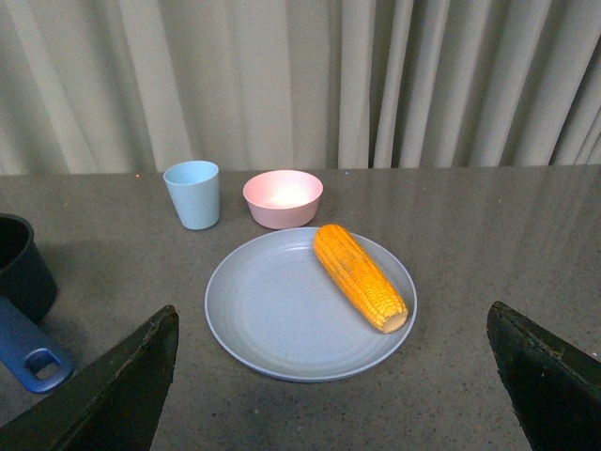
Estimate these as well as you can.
Operator: What distance along the pointing axis separates the jaws from the corn? In cm, please.
Robot: 24.1 cm
Operator: Must the jaws be moved left so they line up with the plate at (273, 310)?
Robot: yes
Operator: left or right of the jaws: the corn
Robot: right
Operator: Compute the distance along the gripper's forward axis from the finger tips to the plate. In cm, please.
Robot: 23.6 cm
